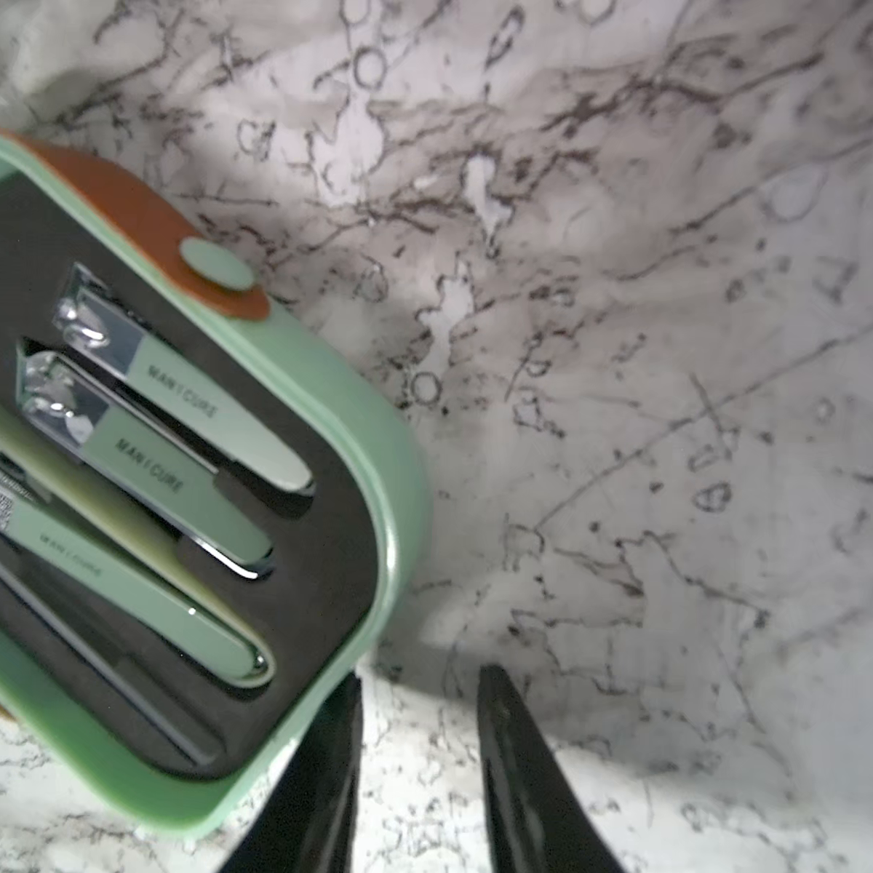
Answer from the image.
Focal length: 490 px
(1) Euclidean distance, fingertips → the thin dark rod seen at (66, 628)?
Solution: 3.1 inches.
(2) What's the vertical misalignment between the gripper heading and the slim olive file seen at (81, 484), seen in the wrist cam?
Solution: Up: 1.4 inches.
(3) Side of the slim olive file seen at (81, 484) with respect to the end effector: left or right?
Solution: Left.
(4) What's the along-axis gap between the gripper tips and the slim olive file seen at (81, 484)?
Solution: 0.6 inches.
